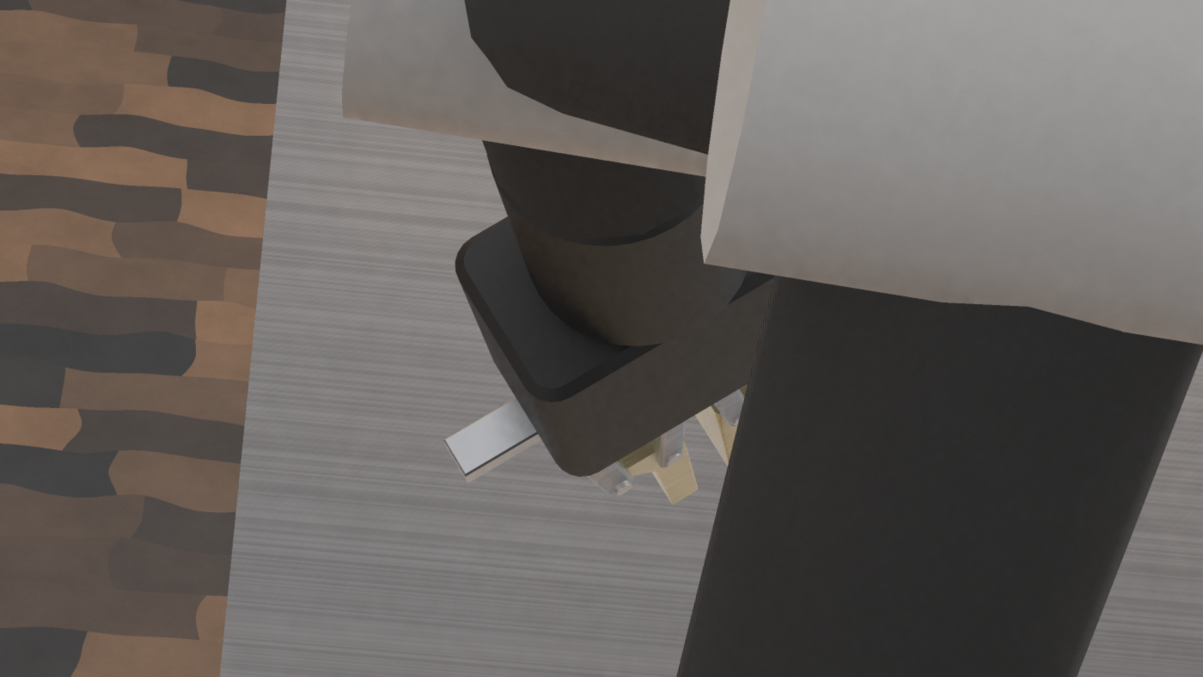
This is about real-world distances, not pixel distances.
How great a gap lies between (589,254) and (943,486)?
11.15 inches

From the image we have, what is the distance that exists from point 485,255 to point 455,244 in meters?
0.340

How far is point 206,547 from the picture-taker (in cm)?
211.8

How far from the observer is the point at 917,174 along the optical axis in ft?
1.045

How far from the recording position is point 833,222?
32.5 cm

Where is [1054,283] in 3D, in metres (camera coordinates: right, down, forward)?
(0.047, -0.006, 0.329)

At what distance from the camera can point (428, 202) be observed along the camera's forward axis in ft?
3.387

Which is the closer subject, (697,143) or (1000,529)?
(1000,529)

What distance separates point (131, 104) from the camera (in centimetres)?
250.2

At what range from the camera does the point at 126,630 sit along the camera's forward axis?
2.047 meters

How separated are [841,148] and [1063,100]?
0.074 feet

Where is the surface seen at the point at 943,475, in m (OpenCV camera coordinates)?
(0.039, 0.016, 0.360)

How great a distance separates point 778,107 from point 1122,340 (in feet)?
0.180

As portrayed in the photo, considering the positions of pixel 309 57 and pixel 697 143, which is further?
pixel 309 57

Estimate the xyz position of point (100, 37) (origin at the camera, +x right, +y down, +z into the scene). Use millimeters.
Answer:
(-408, -245, 2568)

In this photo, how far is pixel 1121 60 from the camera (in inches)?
12.26

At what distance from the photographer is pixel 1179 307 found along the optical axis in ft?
1.085

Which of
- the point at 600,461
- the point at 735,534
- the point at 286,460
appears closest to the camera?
the point at 735,534

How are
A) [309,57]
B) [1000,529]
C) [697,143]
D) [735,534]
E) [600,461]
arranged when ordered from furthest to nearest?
[309,57] → [600,461] → [697,143] → [735,534] → [1000,529]

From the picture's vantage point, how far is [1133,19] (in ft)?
1.022

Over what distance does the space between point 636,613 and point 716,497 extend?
0.205ft

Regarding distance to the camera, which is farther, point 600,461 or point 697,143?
point 600,461

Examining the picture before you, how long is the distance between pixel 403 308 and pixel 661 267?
1.371ft
